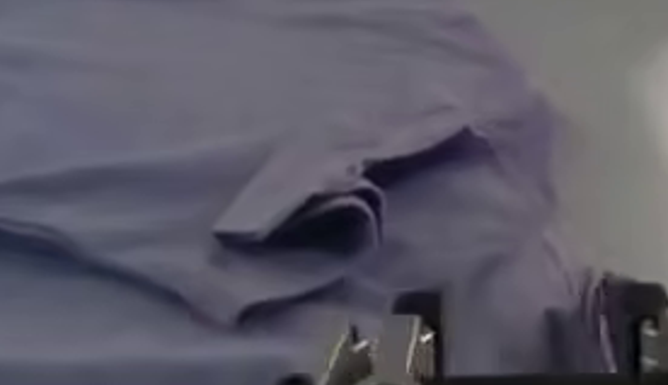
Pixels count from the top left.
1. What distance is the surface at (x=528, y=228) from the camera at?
~0.283 m
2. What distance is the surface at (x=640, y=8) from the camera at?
~0.487 m
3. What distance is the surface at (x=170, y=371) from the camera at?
~0.242 m
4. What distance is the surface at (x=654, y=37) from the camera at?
~0.456 m
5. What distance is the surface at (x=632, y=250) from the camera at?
~0.305 m
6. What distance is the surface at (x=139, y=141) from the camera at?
~0.337 m
